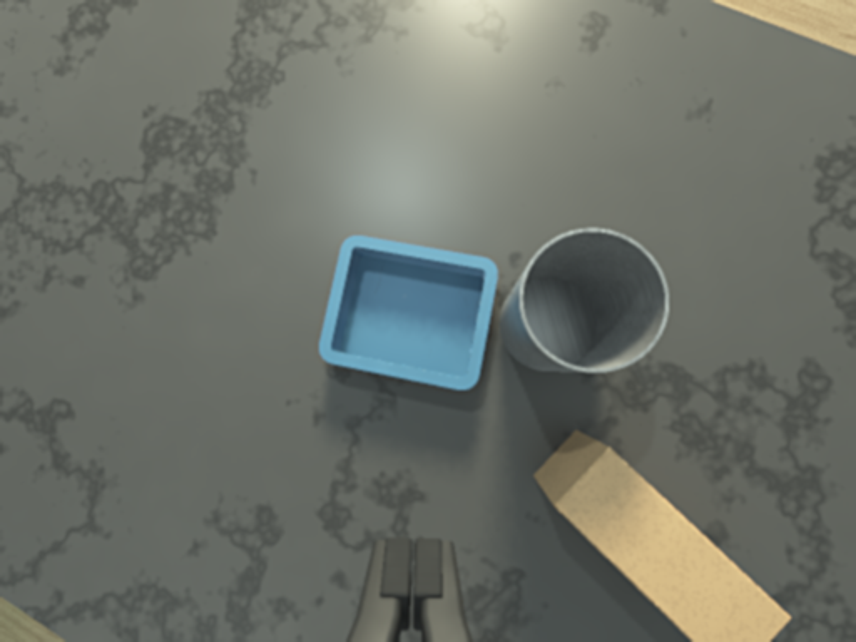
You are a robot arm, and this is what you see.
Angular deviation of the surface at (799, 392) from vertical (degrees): 90 deg
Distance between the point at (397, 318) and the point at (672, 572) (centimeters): 18.6 cm
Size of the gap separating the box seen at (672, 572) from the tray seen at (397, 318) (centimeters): 6.2 cm
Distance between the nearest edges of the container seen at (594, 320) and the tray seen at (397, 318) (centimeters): 0.7 cm
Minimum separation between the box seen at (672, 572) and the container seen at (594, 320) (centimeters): 3.6 cm
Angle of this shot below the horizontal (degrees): 82 deg
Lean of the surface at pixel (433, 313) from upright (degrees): 90 deg
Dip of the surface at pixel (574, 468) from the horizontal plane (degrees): 90 deg
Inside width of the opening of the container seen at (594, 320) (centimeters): 5.5 cm
